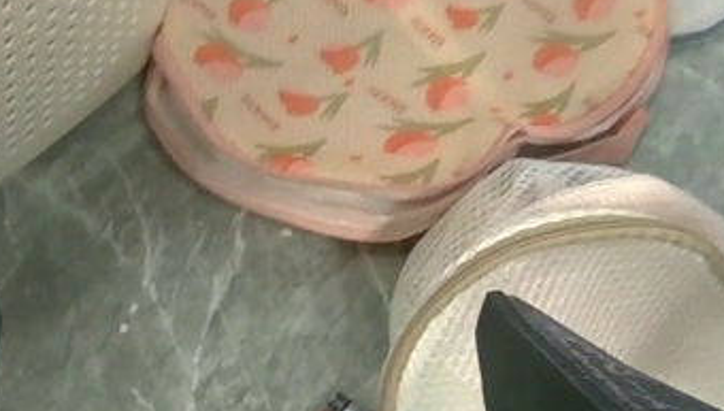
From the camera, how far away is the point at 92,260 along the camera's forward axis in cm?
41.6

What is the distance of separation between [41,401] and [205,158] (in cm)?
12.9

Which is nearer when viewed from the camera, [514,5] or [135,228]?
[135,228]

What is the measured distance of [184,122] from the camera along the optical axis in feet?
1.365

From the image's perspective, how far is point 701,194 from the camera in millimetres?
543

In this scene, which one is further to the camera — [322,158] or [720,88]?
[720,88]

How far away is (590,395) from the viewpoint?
0.102m

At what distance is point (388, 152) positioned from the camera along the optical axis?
0.449 m

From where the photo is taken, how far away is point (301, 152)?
42.8cm

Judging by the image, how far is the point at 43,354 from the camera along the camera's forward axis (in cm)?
39.1

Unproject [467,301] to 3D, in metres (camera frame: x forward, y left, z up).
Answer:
(0.349, -0.038, -0.036)

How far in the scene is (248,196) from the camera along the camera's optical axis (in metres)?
0.418

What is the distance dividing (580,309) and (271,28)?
8.48 inches

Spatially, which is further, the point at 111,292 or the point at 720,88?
the point at 720,88

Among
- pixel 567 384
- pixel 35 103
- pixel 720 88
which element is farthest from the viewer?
pixel 720 88

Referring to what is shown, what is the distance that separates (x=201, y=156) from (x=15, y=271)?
0.324 ft

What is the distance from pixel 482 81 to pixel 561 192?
149 mm

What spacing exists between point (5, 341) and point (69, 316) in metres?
0.030

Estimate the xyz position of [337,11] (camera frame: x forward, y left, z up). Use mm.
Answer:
(494, 14, 104)

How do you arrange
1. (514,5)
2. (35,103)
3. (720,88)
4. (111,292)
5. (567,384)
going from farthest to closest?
(720,88) → (514,5) → (111,292) → (35,103) → (567,384)

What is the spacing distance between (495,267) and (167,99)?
176 mm

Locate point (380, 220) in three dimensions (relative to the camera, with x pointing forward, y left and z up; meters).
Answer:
(0.431, -0.007, -0.007)

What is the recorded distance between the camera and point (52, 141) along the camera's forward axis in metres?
0.419
